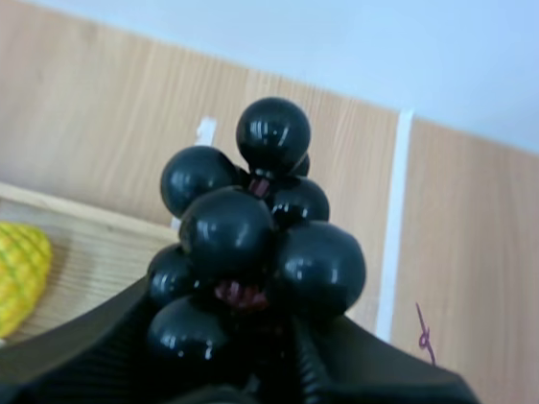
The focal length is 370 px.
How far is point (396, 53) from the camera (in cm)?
26.7
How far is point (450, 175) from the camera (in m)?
0.32
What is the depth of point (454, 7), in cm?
21.9
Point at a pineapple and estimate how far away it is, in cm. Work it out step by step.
Location: (6, 255)
Edges: (7, 223), (7, 335)
Span in pixels = 335 − 223 = 112 px
Physical span ≈ 6.0 cm
Depth = focal length × physical span / span in pixels = 370 × 6.0 / 112 = 19.8 cm
